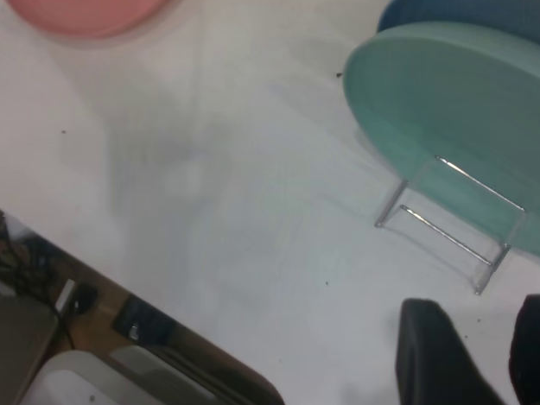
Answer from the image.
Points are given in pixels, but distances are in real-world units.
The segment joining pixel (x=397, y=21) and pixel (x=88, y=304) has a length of 49.6 inches.
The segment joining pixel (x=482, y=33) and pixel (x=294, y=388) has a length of 11.0 inches.
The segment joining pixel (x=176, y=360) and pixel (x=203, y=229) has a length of 30.5 inches.
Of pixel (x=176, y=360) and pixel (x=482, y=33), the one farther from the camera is pixel (x=176, y=360).
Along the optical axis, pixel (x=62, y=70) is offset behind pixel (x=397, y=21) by 7.8 inches.
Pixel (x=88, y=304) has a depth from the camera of 54.1 inches.
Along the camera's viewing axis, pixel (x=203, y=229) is 17.2 inches out.
